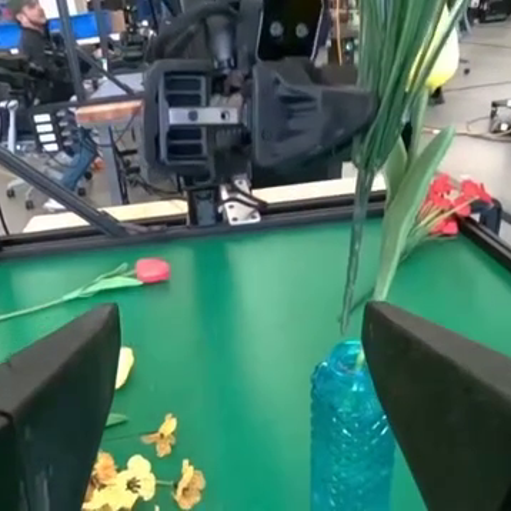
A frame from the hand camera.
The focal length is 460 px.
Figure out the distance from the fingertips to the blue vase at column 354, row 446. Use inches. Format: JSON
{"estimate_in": 8.8}
